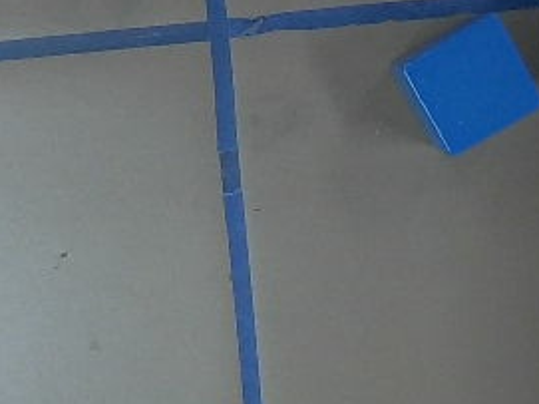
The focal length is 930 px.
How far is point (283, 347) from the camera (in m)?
0.503
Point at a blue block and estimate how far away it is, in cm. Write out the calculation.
Position in the image: (472, 88)
Edge pixels: (421, 114), (519, 57)
Apparent span = sqrt((519 - 421)^2 + (114 - 57)^2) = 113 px
Physical span: about 5.1 cm
Depth = focal length * physical span / apparent span = 930 * 5.1 / 113 = 42.0 cm
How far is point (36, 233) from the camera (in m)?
0.494
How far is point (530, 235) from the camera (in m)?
0.487
